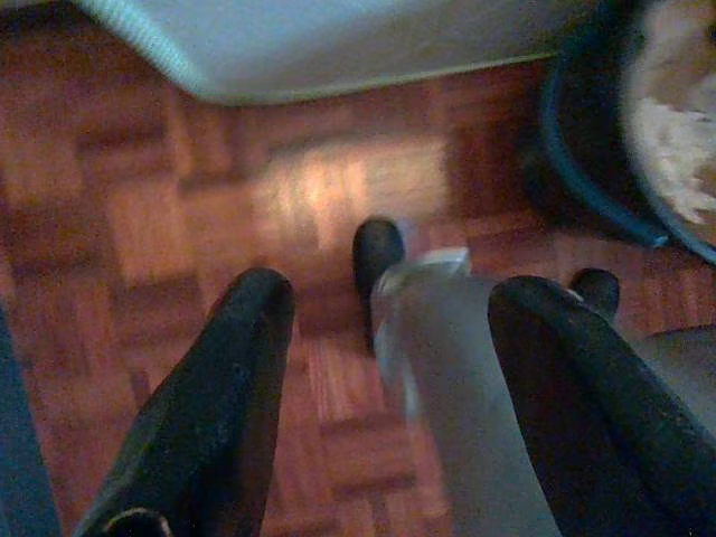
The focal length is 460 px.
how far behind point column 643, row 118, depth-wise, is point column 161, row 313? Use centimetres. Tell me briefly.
Looks like 17 centimeters.
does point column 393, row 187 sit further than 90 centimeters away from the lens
No
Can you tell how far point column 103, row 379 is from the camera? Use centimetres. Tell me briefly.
It's 63 centimeters away.
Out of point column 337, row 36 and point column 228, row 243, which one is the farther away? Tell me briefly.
Point column 228, row 243 is the farther one.
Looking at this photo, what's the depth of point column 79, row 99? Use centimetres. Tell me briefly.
Roughly 60 centimeters.
